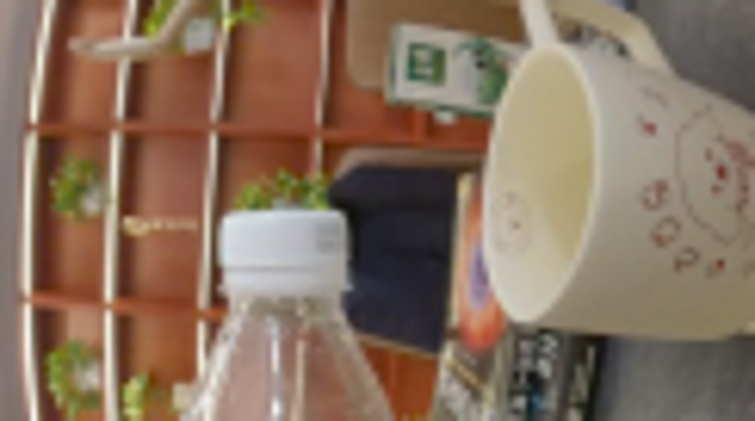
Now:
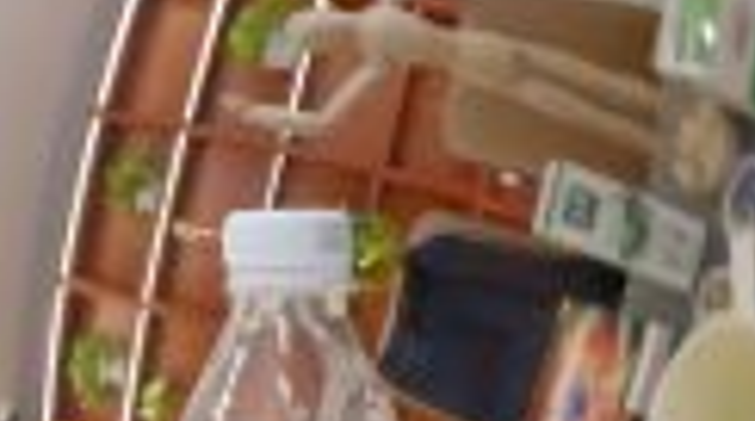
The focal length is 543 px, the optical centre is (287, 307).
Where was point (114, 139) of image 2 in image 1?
[52, 151]
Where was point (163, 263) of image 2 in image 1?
[120, 262]
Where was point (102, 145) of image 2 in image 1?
[41, 159]
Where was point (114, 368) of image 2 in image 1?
[91, 374]
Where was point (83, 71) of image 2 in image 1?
[12, 91]
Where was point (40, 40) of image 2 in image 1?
out of view
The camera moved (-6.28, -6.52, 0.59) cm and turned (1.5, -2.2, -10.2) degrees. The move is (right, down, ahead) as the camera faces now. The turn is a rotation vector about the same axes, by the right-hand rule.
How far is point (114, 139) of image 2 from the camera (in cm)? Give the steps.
Match in image 1: (52, 151)
Lens distortion: too large to triangulate
Depth by eye ≈ 240.7 cm
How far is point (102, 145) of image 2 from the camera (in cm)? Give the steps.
Match in image 1: (41, 159)
Lens distortion: too large to triangulate
Depth by eye ≈ 234.8 cm
